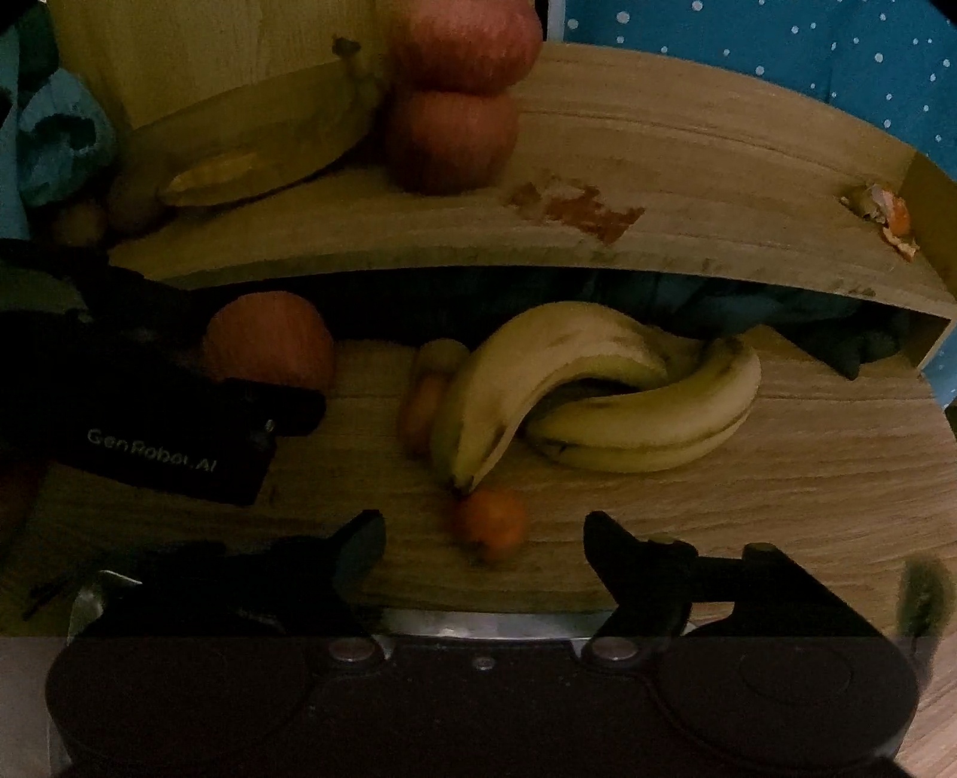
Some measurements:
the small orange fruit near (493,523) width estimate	1.1 in
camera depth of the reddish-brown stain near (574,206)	7.7 in
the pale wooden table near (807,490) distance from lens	7.1 in
